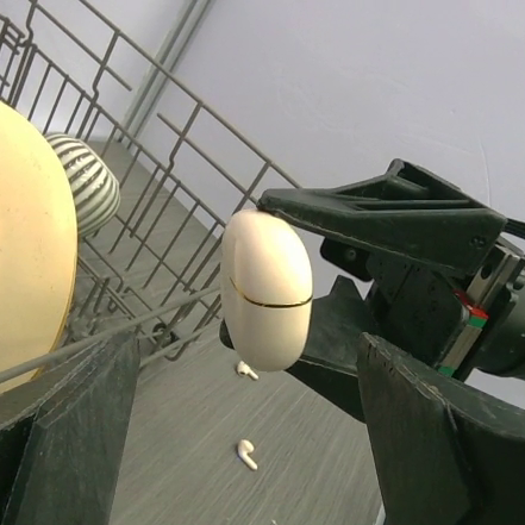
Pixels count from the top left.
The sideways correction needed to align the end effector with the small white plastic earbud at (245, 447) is 1 centimeter left.
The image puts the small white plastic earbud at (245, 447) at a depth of 48 centimeters.
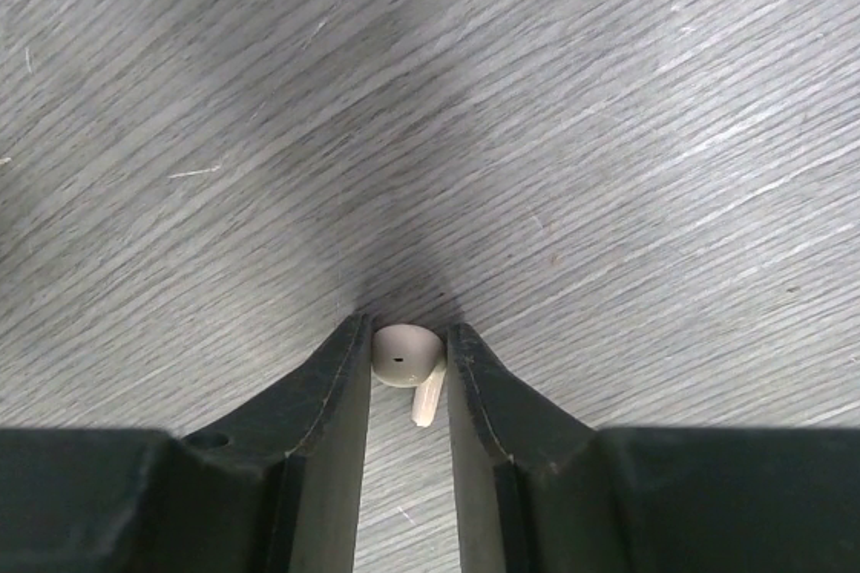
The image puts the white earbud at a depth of 15 centimeters.
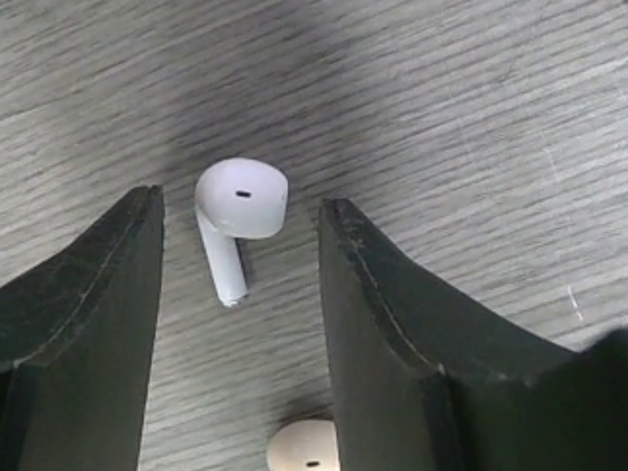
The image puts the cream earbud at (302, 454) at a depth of 15 centimeters.
